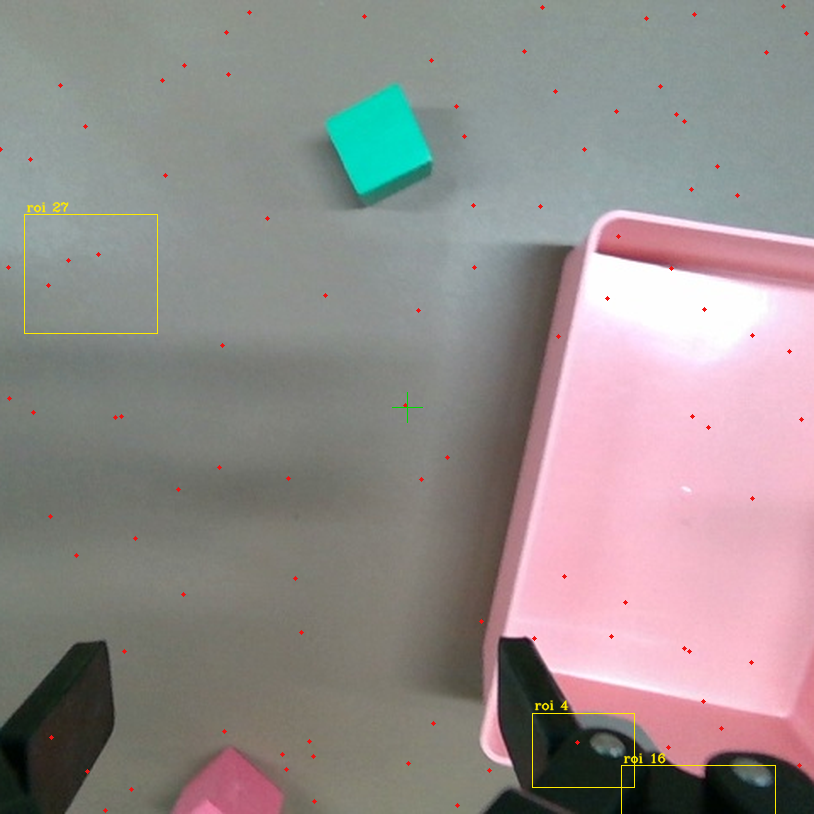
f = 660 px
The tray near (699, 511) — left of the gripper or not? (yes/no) No
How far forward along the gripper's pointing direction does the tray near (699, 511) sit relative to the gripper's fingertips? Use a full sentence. Along the gripper's pointing direction, the tray near (699, 511) lies ahead of the fingertips by 27.5 centimeters.
